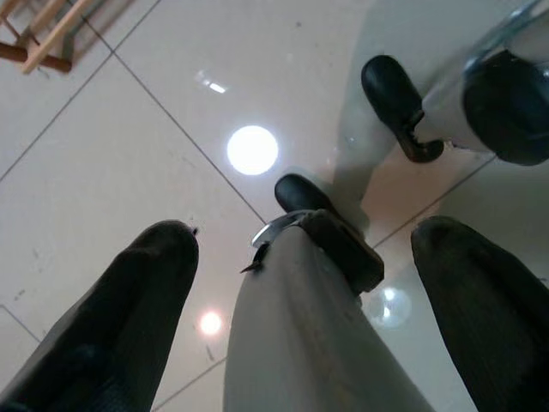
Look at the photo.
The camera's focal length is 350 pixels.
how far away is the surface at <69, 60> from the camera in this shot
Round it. 25 inches
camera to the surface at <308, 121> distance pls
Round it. 25 inches
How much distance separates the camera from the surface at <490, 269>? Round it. 3 inches
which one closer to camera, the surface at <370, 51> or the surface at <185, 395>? The surface at <370, 51>
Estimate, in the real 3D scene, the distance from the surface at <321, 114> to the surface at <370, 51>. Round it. 5 inches
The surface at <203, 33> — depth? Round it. 24 inches
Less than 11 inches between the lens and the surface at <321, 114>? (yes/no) No
